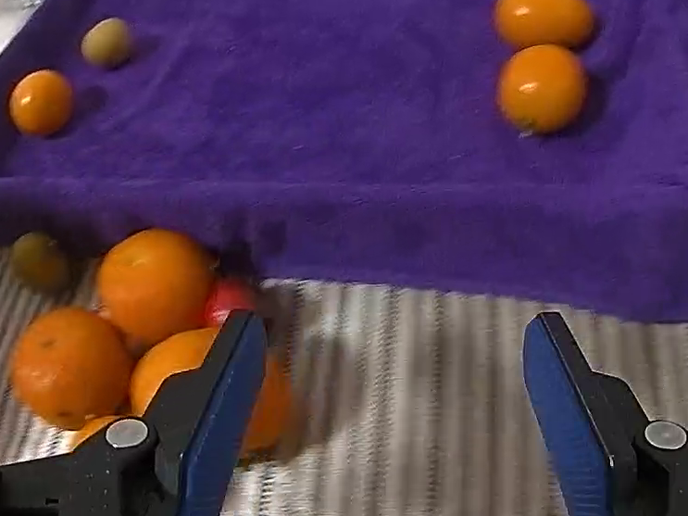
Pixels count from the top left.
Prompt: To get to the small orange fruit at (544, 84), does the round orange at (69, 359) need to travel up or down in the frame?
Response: up

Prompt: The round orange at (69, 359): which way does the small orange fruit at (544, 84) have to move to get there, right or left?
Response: left

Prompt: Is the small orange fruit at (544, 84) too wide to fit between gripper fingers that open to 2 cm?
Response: yes

